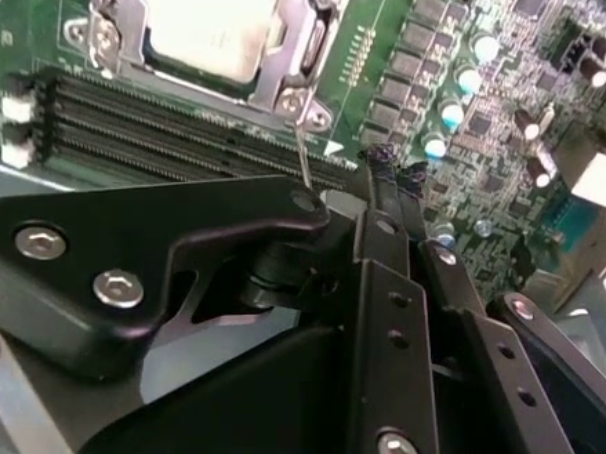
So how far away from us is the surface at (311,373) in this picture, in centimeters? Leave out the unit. 7.9
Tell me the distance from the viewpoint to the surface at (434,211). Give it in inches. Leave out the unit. 9.0
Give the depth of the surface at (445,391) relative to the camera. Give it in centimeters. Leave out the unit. 8.6
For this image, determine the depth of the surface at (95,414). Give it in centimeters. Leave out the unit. 6.8
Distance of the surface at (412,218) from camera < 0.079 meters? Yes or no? no
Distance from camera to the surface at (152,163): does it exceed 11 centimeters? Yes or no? yes
